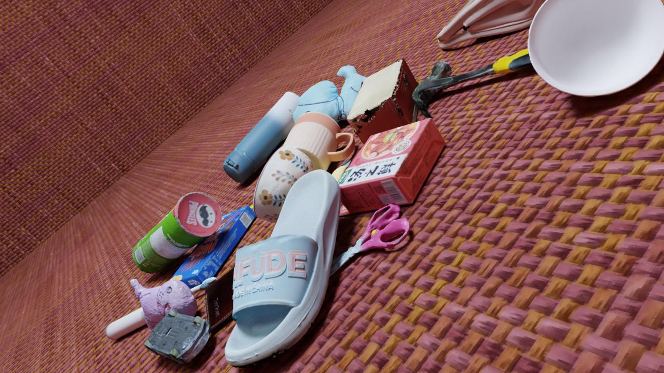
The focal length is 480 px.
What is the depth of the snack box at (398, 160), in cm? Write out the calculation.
Opposite edges: (338, 181), (442, 150)
Actual span across the line of sight ≈ 13.7 cm
Span in the image = √((442 − 338)² + (181 − 150)²) = 109 px
Depth = focal length × actual span ÷ span in the image = 480 × 13.7 ÷ 109 = 60.3 cm
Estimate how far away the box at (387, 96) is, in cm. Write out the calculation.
Opposite edges: (347, 120), (418, 83)
Actual span across the line of sight ≈ 12.6 cm
Span in the image = √((418 − 347)² + (120 − 83)²) = 80 px
Depth = focal length × actual span ÷ span in the image = 480 × 12.6 ÷ 80 = 75.6 cm
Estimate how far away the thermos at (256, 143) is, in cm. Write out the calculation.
Opposite edges: (299, 96), (227, 174)
Actual span across the line of sight ≈ 22.3 cm
Span in the image = √((299 − 227)² + (174 − 96)²) = 106 px
Depth = focal length × actual span ÷ span in the image = 480 × 22.3 ÷ 106 = 101.0 cm
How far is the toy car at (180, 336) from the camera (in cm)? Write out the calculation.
Opposite edges: (157, 324), (203, 349)
Actual span across the line of sight ≈ 6.3 cm
Span in the image = √((203 − 157)² + (349 − 324)²) = 52 px
Depth = focal length × actual span ÷ span in the image = 480 × 6.3 ÷ 52 = 58.2 cm
